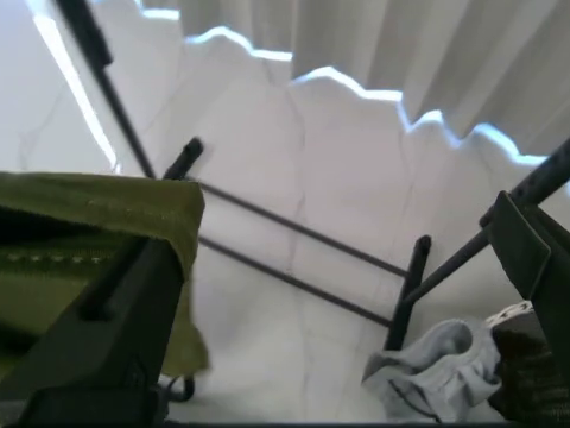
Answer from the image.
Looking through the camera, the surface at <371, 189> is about 112.7 cm away.
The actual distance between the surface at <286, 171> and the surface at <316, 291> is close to 36.9 cm.
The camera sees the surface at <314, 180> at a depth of 113.1 cm.
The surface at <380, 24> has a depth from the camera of 107.8 cm.
